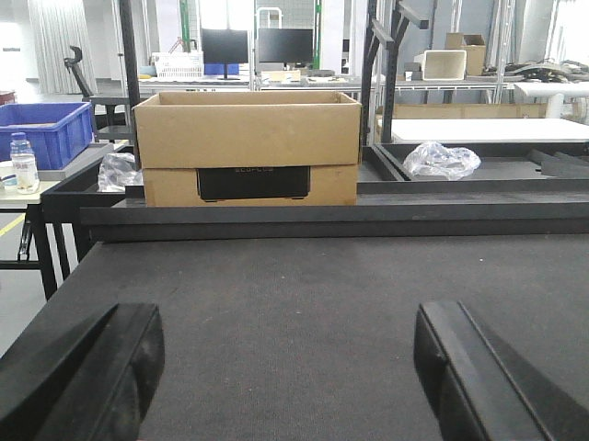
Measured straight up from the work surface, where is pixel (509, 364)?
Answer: 36.9 centimeters
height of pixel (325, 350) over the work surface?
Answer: 0.0 centimeters
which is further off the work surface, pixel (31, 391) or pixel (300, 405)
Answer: Pixel (31, 391)
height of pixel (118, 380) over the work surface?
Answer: 36.9 centimeters
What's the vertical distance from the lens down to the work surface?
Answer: 42.6 centimeters
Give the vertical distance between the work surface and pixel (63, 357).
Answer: 37.0 centimeters
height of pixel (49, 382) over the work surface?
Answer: 37.1 centimeters
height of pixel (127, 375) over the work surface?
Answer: 36.7 centimeters
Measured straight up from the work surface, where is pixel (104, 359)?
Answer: 36.9 centimeters
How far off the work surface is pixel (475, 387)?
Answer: 36.9 centimeters
